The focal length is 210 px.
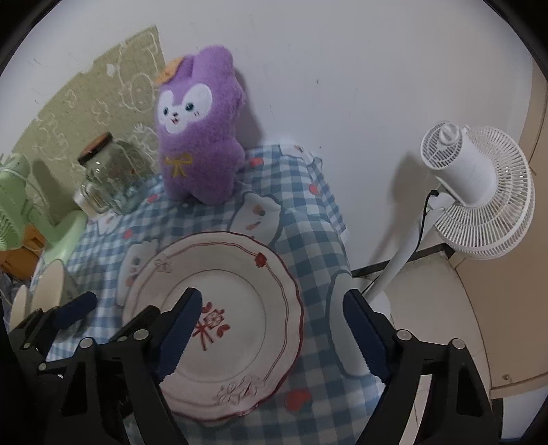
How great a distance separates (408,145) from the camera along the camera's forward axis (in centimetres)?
38.2

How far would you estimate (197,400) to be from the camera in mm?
121

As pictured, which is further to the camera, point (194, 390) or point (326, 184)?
point (326, 184)

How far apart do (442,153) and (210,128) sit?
0.336 metres

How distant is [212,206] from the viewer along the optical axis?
0.923 ft

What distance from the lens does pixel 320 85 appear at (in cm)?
27.8

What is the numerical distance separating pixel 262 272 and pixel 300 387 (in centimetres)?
10.8

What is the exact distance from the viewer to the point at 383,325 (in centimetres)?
7.6

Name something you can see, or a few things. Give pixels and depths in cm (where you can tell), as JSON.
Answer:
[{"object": "white floor fan", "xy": [476, 191]}, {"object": "plate", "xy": [239, 291], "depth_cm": 19.6}]

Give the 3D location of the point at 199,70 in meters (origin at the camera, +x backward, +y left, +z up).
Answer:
(-0.192, 0.091, 0.206)

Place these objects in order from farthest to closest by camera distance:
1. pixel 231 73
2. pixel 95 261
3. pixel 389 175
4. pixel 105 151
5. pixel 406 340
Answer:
pixel 389 175, pixel 95 261, pixel 105 151, pixel 231 73, pixel 406 340

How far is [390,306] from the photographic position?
2.691 ft

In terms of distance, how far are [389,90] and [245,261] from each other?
39.2cm

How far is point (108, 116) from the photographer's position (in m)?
0.242

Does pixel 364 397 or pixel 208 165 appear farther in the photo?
pixel 208 165

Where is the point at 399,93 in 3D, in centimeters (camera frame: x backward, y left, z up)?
(-28.4, -24.6, 27.3)

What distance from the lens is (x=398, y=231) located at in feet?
2.163

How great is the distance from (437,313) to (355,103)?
990 mm
